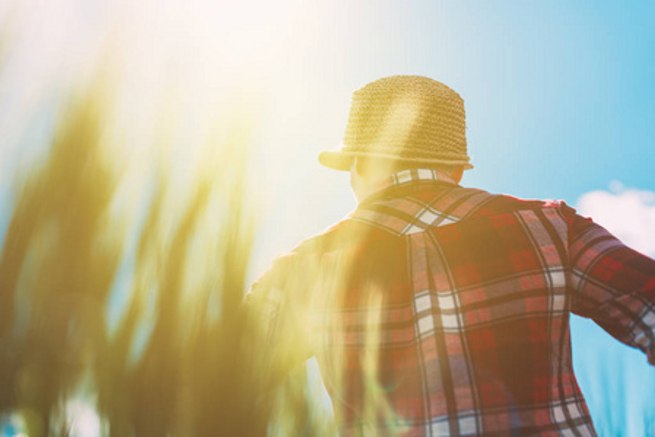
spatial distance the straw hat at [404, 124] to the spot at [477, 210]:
0.243 metres
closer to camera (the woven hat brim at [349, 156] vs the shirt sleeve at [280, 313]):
the shirt sleeve
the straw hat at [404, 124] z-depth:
1.124 metres
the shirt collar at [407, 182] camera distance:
1.018 metres
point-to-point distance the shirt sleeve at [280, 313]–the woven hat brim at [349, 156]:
0.314 metres
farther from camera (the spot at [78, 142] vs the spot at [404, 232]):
the spot at [78, 142]
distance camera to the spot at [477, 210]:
0.947 metres
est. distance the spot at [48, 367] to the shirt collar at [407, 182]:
0.764 metres
